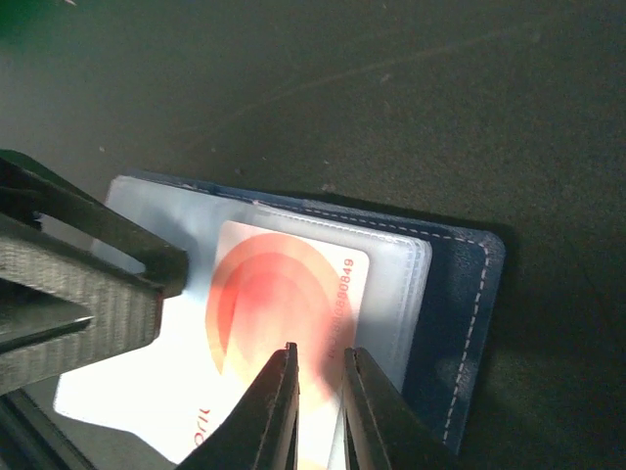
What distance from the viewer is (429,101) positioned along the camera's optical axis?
0.11m

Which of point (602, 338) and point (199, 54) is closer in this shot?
point (602, 338)

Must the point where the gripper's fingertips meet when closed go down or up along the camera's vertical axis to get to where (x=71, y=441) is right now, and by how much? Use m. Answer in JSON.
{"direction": "down", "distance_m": 0.065}

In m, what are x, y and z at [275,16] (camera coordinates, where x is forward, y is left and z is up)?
(0.143, 0.013, 0.083)

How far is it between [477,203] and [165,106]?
137 mm

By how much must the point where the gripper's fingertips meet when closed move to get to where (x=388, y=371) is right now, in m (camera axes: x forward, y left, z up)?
(0.002, -0.018, -0.001)

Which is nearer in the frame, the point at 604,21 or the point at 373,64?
the point at 604,21

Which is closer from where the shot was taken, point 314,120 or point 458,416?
point 458,416

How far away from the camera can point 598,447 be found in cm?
8.4

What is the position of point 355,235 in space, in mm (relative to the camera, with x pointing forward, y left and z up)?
(105, -13, 0)

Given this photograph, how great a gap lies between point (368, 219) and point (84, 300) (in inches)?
3.02

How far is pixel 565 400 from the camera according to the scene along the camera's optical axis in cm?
8.8

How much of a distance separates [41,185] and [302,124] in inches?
3.56

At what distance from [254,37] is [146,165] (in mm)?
73

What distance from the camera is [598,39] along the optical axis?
0.299 ft

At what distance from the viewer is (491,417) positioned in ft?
0.31

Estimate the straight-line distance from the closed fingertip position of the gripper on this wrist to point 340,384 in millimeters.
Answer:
11

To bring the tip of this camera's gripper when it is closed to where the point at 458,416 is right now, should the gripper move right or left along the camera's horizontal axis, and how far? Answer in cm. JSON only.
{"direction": "right", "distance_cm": 3.5}

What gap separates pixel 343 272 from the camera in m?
0.10

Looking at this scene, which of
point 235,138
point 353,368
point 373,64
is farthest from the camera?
point 235,138

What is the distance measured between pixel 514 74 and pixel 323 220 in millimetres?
64

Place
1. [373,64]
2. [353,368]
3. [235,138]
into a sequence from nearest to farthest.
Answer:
1. [353,368]
2. [373,64]
3. [235,138]

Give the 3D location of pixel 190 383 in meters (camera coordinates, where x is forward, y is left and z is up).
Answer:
(0.132, 0.041, -0.051)

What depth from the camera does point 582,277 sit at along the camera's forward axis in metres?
0.09

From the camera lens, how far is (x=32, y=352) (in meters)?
0.09

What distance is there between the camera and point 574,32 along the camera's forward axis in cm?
9.4

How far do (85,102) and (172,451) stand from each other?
17.8 cm
